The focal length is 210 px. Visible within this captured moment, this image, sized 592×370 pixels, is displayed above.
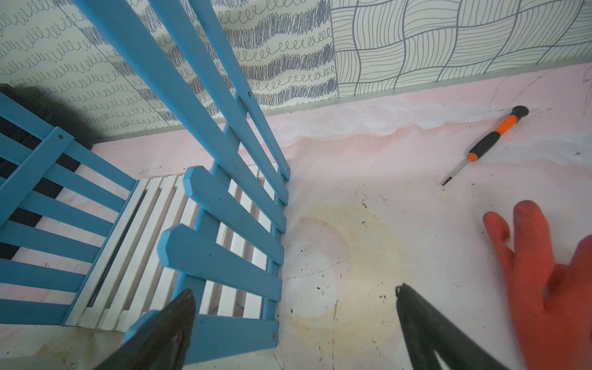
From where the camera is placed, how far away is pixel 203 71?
13.8 centimetres

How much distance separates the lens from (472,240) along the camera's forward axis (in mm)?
212

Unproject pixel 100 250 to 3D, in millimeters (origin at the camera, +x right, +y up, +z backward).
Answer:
(-293, -97, -314)

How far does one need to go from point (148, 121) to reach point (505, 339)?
2.212 feet

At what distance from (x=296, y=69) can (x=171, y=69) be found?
0.291 m

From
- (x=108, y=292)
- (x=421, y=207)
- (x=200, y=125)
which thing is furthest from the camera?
(x=108, y=292)

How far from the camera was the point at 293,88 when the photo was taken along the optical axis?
15.44 inches

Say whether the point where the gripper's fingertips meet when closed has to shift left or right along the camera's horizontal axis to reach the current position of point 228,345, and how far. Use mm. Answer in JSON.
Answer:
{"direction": "left", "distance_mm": 45}

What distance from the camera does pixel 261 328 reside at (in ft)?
0.616

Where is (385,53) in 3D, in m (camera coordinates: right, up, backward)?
(0.146, 0.188, -0.327)

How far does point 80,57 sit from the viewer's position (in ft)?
1.264

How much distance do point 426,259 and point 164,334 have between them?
233 mm

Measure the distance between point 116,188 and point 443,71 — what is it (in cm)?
63.1

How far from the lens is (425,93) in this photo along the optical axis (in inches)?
12.83

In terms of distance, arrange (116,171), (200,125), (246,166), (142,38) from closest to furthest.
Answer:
(142,38)
(200,125)
(246,166)
(116,171)

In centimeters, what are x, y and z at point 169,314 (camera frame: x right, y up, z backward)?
(-4.7, -4.7, -7.9)

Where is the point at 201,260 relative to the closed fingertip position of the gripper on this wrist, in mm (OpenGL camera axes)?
(-55, 7, -29)

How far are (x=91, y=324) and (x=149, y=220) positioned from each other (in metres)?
0.132

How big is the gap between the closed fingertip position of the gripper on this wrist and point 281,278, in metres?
0.159

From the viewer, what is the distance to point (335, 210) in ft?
0.884

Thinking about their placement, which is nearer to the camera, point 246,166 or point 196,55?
point 196,55

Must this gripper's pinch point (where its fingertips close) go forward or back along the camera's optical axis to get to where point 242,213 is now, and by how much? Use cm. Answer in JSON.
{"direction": "forward", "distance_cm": 7.6}

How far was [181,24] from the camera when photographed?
12.0 cm

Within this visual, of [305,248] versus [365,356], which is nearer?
[365,356]

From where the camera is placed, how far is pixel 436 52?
12.51 inches

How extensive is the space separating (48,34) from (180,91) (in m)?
0.478
